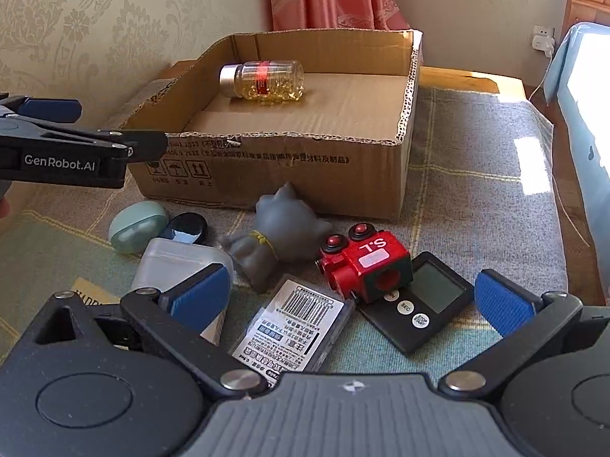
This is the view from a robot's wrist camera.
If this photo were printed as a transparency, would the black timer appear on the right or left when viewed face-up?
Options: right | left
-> right
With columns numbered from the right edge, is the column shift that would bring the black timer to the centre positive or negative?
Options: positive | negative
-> positive
